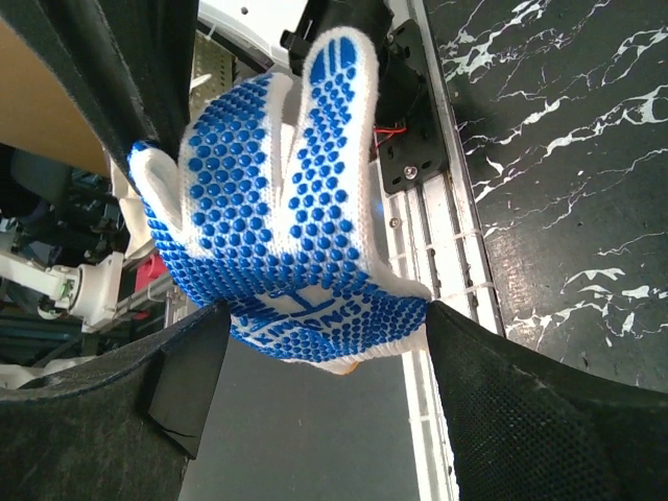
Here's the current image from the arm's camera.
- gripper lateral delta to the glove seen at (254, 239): Left by 2 centimeters.
